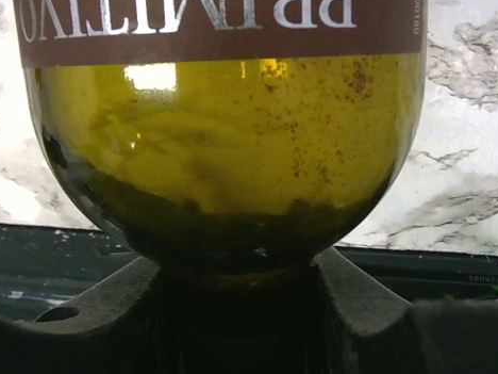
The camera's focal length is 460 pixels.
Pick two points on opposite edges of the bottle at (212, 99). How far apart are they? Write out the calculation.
True span: about 7.4 cm
Endpoints: (29, 99), (421, 99)
Span in the image = 421 - 29 = 392 px
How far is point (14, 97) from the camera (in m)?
0.278
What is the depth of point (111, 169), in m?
0.076
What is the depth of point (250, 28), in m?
0.067
